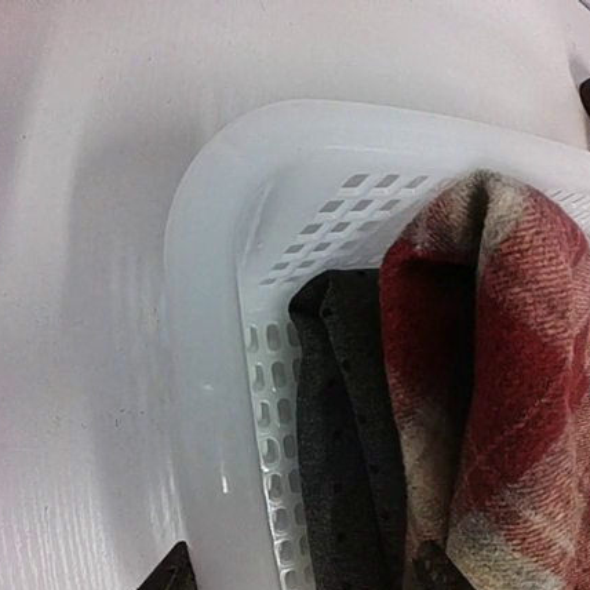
For the plaid cloth at (531,334) to come early in a sideways sweep across the picture, which side should the sweep start on, left or right? Right
If a marble started at the plaid cloth at (531,334) and rolled straight toward the left edge of the photo, would it cross the photo's centre line? Yes
